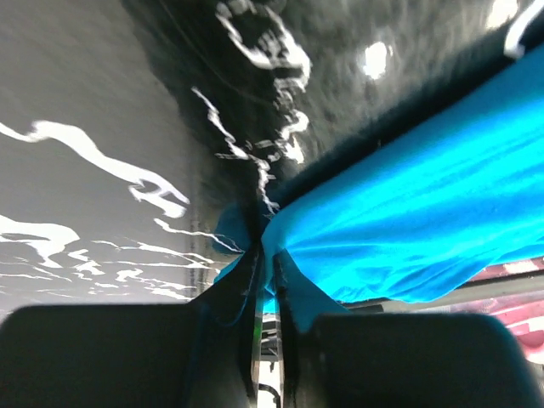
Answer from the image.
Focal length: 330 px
Point (82,102) is at a depth of 6.3 centimetres.
In this image, the depth of point (36,112) is roughly 6.4 centimetres.
Of point (71,164) and point (90,286), the more remote from the camera is point (90,286).
Going straight from point (36,112) to point (351,71) covers 6.2 centimetres.
The estimated depth of point (281,247) from the camera is 12.4 centimetres.
